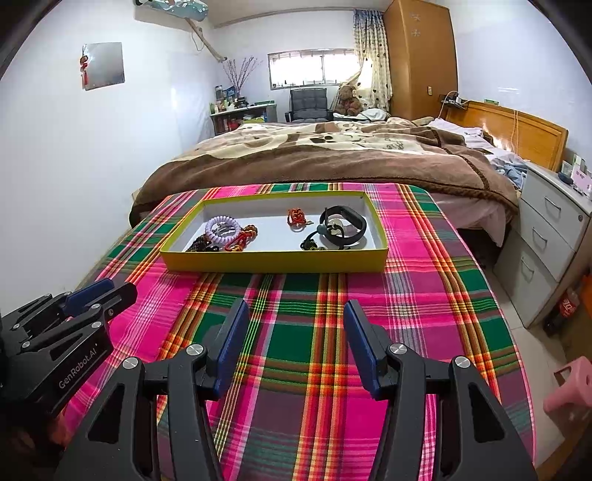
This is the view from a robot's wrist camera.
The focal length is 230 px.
From where the camera stands, is the yellow tray at x=273, y=262 or pixel x=223, y=113 closer? If something is missing from the image, reply N/A.
Answer: the yellow tray at x=273, y=262
